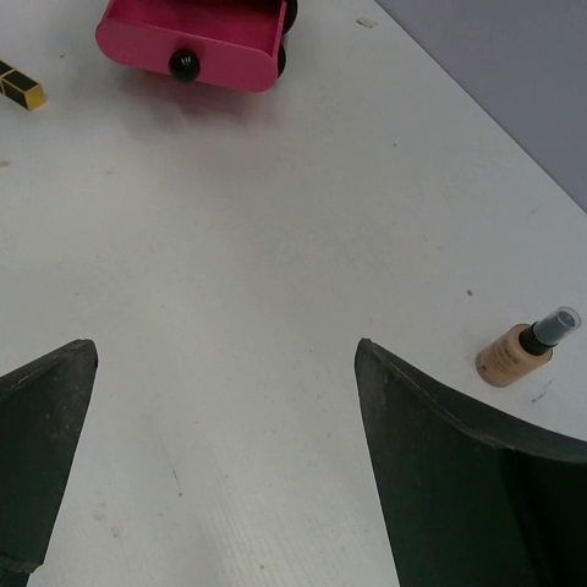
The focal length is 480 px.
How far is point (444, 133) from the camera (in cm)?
59.1
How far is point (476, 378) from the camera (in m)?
0.418
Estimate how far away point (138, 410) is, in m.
0.361
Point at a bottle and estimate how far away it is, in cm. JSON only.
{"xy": [522, 349], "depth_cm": 37.9}
